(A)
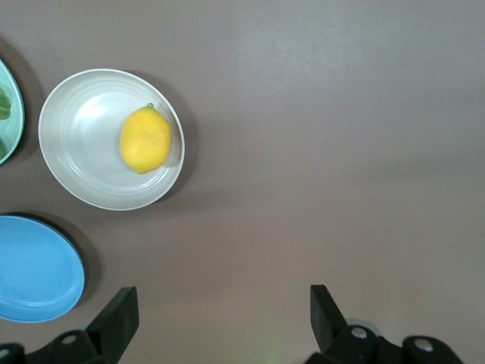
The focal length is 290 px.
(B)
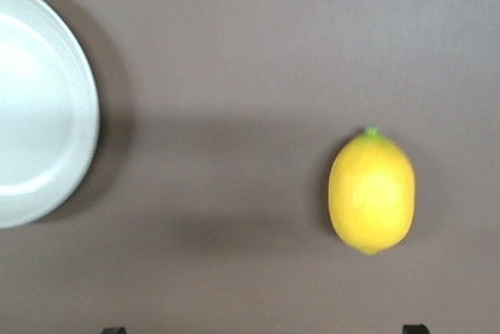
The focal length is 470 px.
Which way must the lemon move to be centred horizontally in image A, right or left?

right

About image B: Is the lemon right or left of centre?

right

